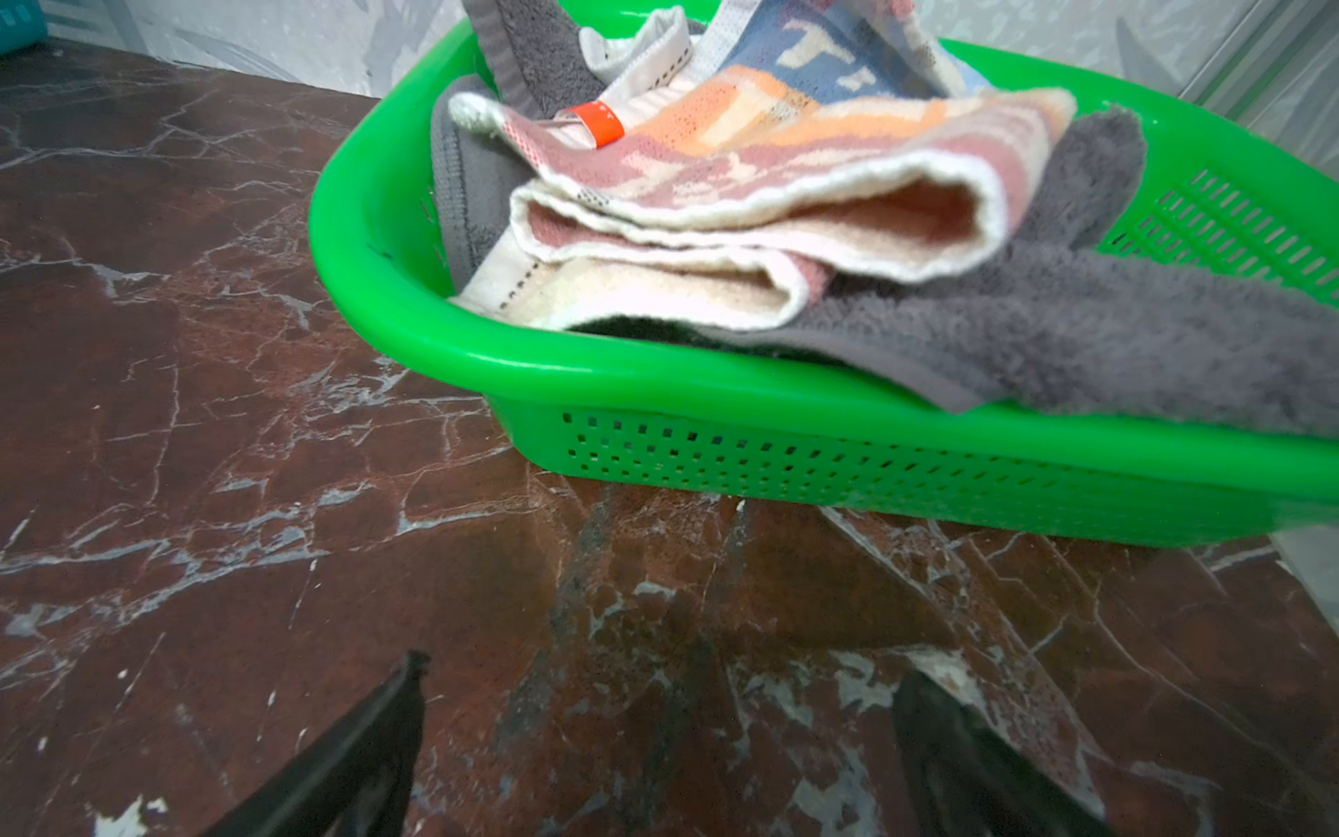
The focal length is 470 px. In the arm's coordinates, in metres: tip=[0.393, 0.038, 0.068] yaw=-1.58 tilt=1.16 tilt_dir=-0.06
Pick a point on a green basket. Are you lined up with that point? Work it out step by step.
Green basket: at (583, 425)
Spot straight below the gripper: (625, 740)
Gap right in the image ~ -0.019 m
Gap up in the image ~ 0.069 m
Image right, in the arm's axes = (cos(yaw), sin(yaw)) = (cos(-1.58), sin(-1.58)) = (-0.009, -1.000)
Image up, in the arm's axes = (-sin(yaw), cos(yaw)) = (1.000, -0.009)
Move = gap right * image right + gap up * image up = -0.019 * (-0.009, -1.000) + 0.069 * (1.000, -0.009) = (0.069, 0.018) m
Target = tip + move = (0.393, 0.038) + (0.069, 0.018) = (0.462, 0.056) m
Distance to move = sqrt(0.069**2 + 0.018**2) = 0.071 m
Lined up (within 0.02 m)? 0.071 >= 0.02, so no
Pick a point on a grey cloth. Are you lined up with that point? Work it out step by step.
Grey cloth: at (481, 169)
Spot straight below the gripper: (625, 740)
Gap right in the image ~ -0.055 m
Gap up in the image ~ 0.130 m
Image right, in the arm's axes = (cos(yaw), sin(yaw)) = (cos(-1.58), sin(-1.58)) = (-0.009, -1.000)
Image up, in the arm's axes = (-sin(yaw), cos(yaw)) = (1.000, -0.009)
Move = gap right * image right + gap up * image up = -0.055 * (-0.009, -1.000) + 0.130 * (1.000, -0.009) = (0.130, 0.054) m
Target = tip + move = (0.393, 0.038) + (0.130, 0.054) = (0.523, 0.092) m
Distance to move = sqrt(0.130**2 + 0.054**2) = 0.141 m
Lined up (within 0.02 m)? 0.141 >= 0.02, so no
